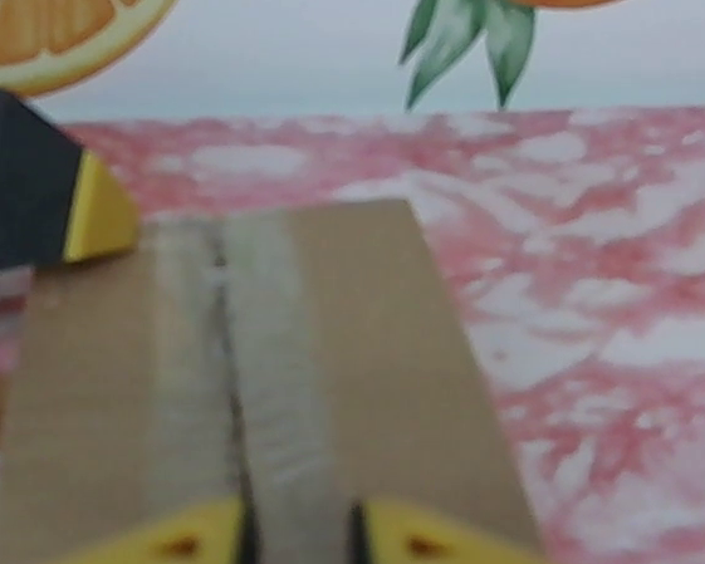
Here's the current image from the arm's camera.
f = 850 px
- Depth-wise, the point at x=683, y=103 or the point at x=309, y=457: which comes first?
[1] the point at x=683, y=103 [2] the point at x=309, y=457
- [2] the point at x=309, y=457
- The point at x=573, y=210 is how far from the camera?
[1] 34.8 cm [2] 56.5 cm
- [2] 56.5 cm
- I want to know how far the point at x=145, y=10 is from the camera.
[1] 193.4 cm [2] 35.6 cm [3] 62.5 cm [4] 110.0 cm
- [3] 62.5 cm
- I want to know how far the point at x=225, y=75 is from the camera.
[1] 99.8 cm [2] 66.5 cm
- [2] 66.5 cm
- Say the depth of the point at x=118, y=23.
[1] 581.0 cm [2] 63.0 cm [3] 132.2 cm [4] 277.1 cm
- [2] 63.0 cm
- What is the true 3D distance from the point at x=683, y=103 to the point at x=145, y=10?
[1] 47.5 cm [2] 30.0 cm [3] 18.9 cm
- [1] 47.5 cm
- What's the range from the camera to the point at x=397, y=349?
[1] 23.6 cm [2] 13.1 cm [3] 42.5 cm [4] 7.3 cm
- [1] 23.6 cm
- How far is the point at x=309, y=457 to the point at x=573, y=210?
[1] 40.5 cm [2] 72.6 cm
- [1] 40.5 cm
